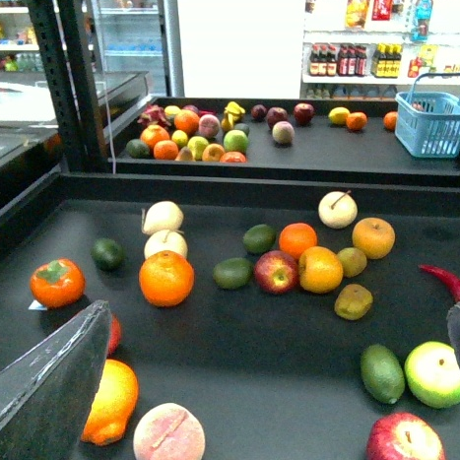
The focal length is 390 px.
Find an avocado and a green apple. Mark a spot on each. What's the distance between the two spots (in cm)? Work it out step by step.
Avocado: at (381, 372), depth: about 53.6 cm
Green apple: at (436, 374), depth: about 51.9 cm
Difference across the image: about 6.8 cm
Depth difference = 53.6 - 51.9 = 1.7 cm
Total distance = sqrt(difference across the image^2 + depth difference^2) = sqrt(6.8^2 + 1.7^2) = 7.0 cm
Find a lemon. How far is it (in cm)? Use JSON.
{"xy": [114, 399], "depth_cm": 48.4}
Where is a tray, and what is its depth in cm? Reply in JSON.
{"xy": [254, 365], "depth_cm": 60.1}
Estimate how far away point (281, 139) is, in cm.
148.4
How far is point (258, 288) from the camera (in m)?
0.751
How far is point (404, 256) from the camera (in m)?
0.836
